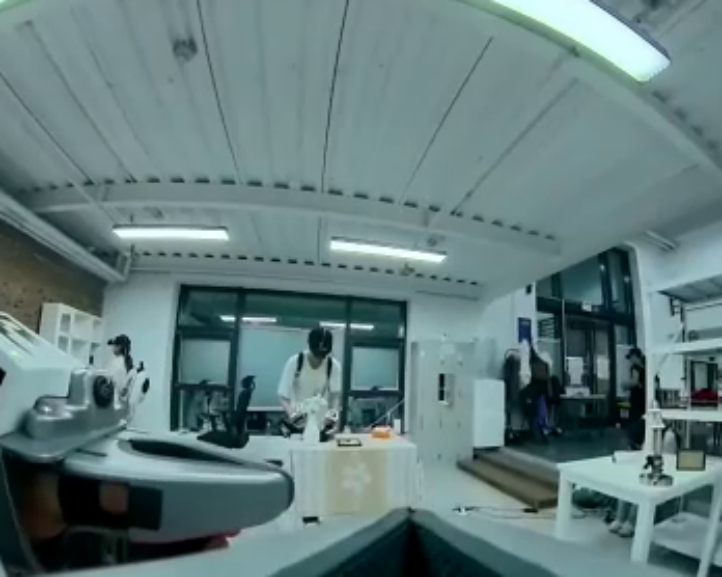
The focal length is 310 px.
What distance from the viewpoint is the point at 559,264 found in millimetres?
3150

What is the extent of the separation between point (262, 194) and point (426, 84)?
1.605m

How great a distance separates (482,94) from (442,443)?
3.717 m

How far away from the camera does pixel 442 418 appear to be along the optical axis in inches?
146.17

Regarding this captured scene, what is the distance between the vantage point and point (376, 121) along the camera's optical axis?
2020 millimetres

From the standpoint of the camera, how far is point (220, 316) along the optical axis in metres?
4.197

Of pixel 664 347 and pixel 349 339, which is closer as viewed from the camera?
pixel 664 347

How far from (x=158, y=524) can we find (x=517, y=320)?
5.100m

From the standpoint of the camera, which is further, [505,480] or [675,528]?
[505,480]

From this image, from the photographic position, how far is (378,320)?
457.7 centimetres

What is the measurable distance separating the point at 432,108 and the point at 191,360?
398.3 centimetres

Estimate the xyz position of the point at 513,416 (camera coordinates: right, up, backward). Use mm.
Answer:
(2204, -1809, -3906)

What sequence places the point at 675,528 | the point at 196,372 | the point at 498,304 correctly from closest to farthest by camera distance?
the point at 675,528 < the point at 196,372 < the point at 498,304

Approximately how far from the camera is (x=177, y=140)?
221.5 centimetres

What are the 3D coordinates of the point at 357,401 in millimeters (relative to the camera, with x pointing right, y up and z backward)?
(-75, -1587, -4238)

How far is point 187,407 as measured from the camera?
12.420ft

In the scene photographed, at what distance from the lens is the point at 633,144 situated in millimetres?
1654

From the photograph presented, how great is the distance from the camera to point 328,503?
1505 mm

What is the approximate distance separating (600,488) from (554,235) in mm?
2729

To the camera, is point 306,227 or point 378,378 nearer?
point 306,227

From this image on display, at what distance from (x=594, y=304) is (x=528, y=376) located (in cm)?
252.6

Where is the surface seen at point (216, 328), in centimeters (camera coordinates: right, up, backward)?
(-195.9, -48.9, -414.6)

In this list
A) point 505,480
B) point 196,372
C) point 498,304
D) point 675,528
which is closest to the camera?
point 675,528
